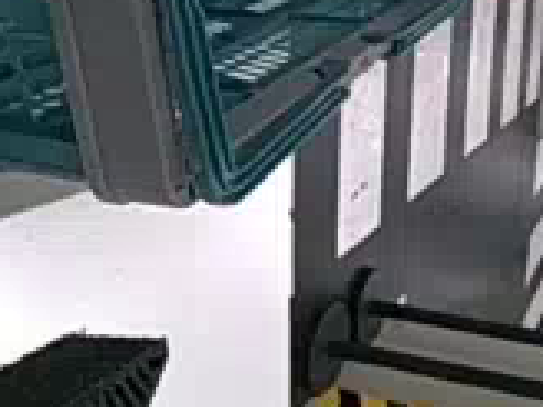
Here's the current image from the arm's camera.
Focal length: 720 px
camera depth of the spot at [432, 84] - 3.33 meters
camera depth of the spot at [296, 167] - 2.27 meters
camera depth of the spot at [408, 87] - 3.06 meters
camera depth of the spot at [137, 74] - 0.22 meters
